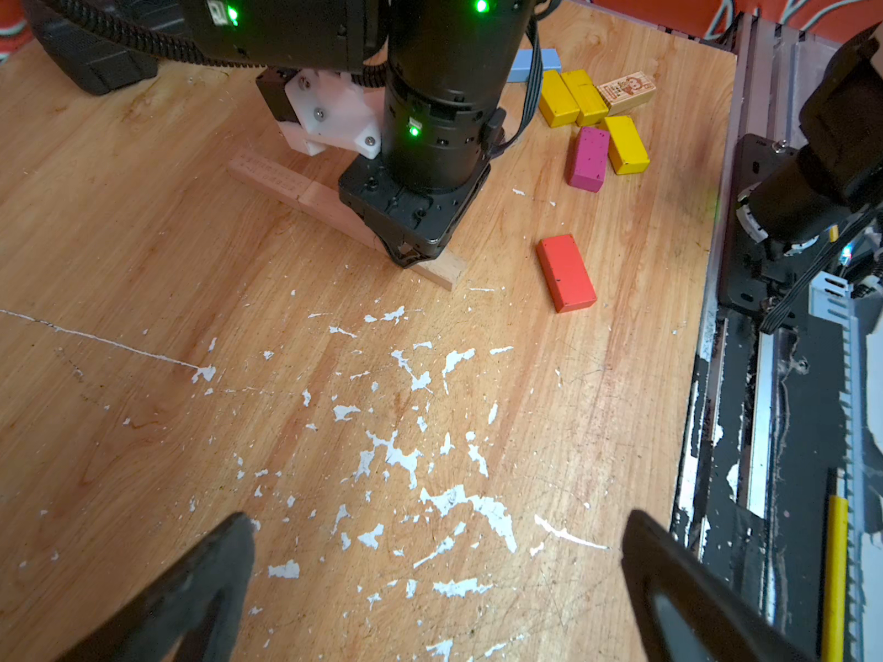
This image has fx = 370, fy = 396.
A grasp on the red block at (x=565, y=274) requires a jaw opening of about 1.3 in.
